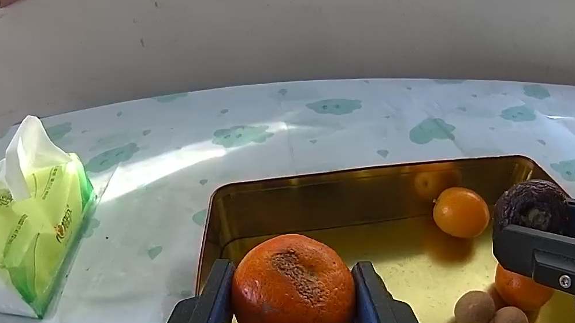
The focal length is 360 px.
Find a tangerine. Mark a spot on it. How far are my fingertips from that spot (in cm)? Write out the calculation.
Where the fingertips would meet: at (291, 269), depth: about 13.1 cm
Tangerine: at (291, 285), depth: about 10.0 cm
Ahead = object depth - fingertip depth = 10.0 - 13.1 = -3.1 cm
Right of the fingertips: about 0.0 cm
Down from the fingertips: about -0.4 cm
Total distance = sqrt(ahead^2 + right^2 + down^2) = sqrt((-3.1)^2 + 0.0^2 + (-0.4)^2) = 3.1 cm
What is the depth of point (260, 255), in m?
0.108
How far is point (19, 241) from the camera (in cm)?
18.3
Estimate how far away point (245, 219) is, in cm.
23.6
